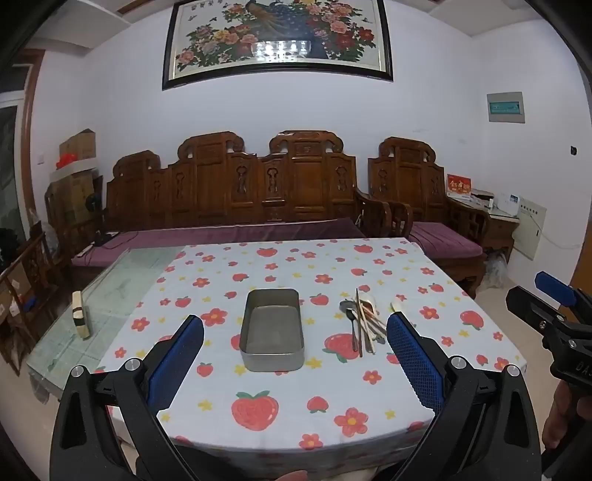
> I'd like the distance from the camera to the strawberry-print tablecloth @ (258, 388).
0.35 m
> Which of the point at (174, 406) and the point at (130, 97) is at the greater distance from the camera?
the point at (130, 97)
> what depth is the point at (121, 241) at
1.31 m
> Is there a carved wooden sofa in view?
yes
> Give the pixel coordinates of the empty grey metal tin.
(272, 331)
